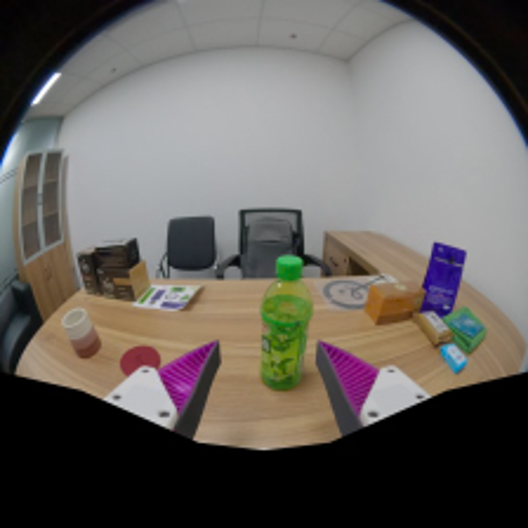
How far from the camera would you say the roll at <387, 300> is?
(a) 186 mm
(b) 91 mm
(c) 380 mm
c
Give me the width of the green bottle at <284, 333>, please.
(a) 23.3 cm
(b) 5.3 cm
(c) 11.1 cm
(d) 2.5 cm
b
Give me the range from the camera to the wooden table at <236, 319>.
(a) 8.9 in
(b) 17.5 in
b
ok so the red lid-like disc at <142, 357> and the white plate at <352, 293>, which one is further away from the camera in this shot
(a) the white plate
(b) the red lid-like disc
a
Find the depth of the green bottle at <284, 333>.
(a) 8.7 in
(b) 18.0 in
a
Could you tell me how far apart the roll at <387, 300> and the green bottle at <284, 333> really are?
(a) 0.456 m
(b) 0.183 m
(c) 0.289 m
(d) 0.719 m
c
